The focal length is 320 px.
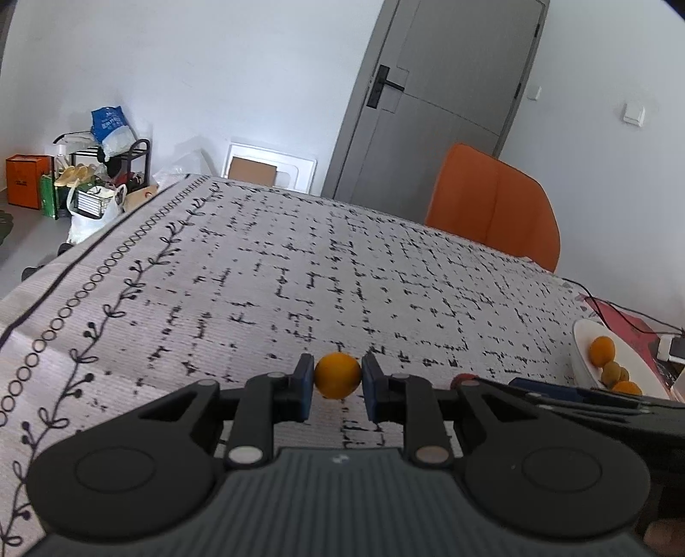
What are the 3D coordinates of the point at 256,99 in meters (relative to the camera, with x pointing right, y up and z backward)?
(-0.415, 0.936, -1.357)

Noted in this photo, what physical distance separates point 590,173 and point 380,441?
1329 mm

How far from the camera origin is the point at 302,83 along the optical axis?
4.374 feet

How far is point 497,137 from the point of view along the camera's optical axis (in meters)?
1.498

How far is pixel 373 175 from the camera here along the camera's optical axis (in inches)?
63.52

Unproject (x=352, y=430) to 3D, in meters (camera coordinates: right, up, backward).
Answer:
(0.007, -0.078, -0.161)

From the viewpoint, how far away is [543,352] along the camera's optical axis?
0.923 feet

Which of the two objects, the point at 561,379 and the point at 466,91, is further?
the point at 466,91

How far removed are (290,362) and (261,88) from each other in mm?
1579

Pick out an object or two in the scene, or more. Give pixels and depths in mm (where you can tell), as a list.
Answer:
- patterned tablecloth (300, 279): 260 mm
- plate (582, 357)
- small orange fruit (337, 375): 130 mm
- grey door (437, 99): 1388 mm
- red fruit (464, 377)
- orange box (28, 180)

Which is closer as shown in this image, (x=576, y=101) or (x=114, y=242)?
(x=114, y=242)

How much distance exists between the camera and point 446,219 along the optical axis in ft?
2.167

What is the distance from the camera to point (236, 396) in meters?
0.091

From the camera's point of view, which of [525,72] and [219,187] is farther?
[525,72]

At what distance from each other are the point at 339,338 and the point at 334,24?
5.287ft

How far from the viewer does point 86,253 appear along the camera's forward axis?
202 mm

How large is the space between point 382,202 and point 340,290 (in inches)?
60.26

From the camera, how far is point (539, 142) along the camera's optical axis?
1218 millimetres
